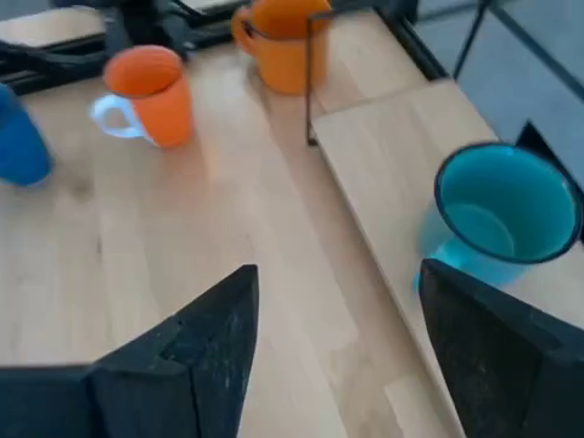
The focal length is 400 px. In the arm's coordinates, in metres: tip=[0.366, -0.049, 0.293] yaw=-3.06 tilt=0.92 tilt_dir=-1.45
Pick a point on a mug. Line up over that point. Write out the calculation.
Mug: pixel (504, 219)
Where the gripper would land: (325, 413)
Offset right in the picture ≈ 0.173 m
Offset up in the picture ≈ 0.158 m
Picture right, in the arm's axes = (cos(yaw), sin(yaw)) = (cos(-3.06), sin(-3.06)) = (-0.997, -0.082)
Picture up, in the arm's axes = (-sin(yaw), cos(yaw)) = (0.082, -0.997)
Move = offset right · picture right + offset up · picture up = 0.173 · (-0.997, -0.082) + 0.158 · (0.082, -0.997) = (-0.160, -0.172) m
Target = tip + move = (0.366, -0.049) + (-0.160, -0.172) = (0.206, -0.221) m
Length of the move = √((-0.160)² + (-0.172)²) = 0.235 m
Lined up already (within 0.02 m)? 0.235 ≥ 0.02, so no
